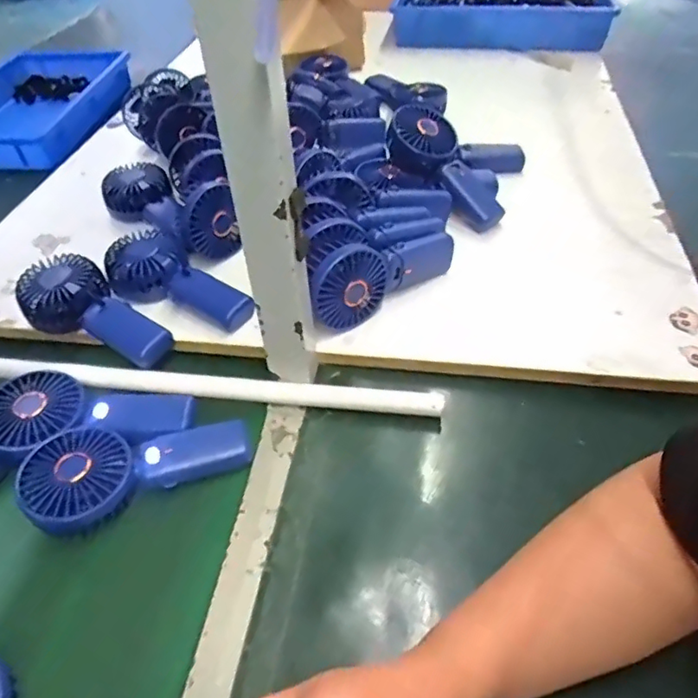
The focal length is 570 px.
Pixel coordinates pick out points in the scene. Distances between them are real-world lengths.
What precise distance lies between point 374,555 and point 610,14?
1.108 meters

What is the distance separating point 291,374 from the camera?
53.6 cm

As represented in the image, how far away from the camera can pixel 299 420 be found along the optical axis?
1.763ft

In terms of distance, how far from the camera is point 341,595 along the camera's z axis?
426 millimetres

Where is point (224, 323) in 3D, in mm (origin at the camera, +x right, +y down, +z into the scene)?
(-125, -26, 575)

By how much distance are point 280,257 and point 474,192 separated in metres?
0.347

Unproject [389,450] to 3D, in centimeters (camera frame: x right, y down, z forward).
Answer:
(3.6, 9.0, 51.5)

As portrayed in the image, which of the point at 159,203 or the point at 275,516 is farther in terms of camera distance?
the point at 159,203

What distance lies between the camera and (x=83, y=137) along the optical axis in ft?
3.063

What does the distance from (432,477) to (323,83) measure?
2.216 feet

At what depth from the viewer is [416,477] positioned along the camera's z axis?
0.494m

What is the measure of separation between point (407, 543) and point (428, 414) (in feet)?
0.383

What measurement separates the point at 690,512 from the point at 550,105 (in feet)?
2.837

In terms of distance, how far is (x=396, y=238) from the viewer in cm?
60.8

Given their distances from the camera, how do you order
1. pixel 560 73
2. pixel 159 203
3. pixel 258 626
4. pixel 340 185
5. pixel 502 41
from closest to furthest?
pixel 258 626 < pixel 340 185 < pixel 159 203 < pixel 560 73 < pixel 502 41

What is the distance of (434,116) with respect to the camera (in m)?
0.713

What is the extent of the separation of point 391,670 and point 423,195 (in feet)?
1.646

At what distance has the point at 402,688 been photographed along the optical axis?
0.319 meters

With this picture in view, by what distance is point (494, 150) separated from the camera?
76.1cm

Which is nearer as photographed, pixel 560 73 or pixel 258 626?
pixel 258 626

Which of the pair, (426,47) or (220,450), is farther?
(426,47)

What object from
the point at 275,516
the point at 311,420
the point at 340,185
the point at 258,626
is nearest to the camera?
the point at 258,626

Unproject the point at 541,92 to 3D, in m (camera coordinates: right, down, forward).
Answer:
(0.349, -0.464, 1.015)
